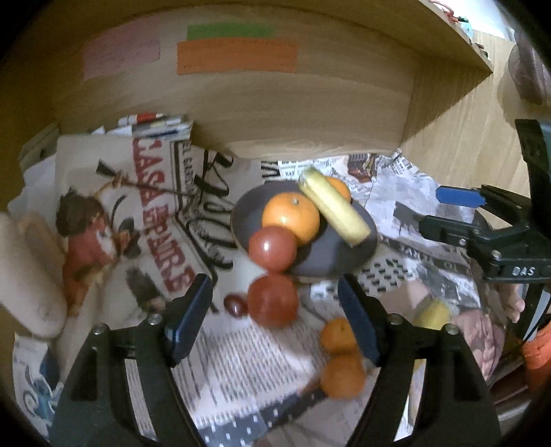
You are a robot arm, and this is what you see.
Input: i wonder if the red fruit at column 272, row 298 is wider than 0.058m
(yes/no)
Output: No.
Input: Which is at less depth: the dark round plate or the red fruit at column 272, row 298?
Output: The red fruit is nearer.
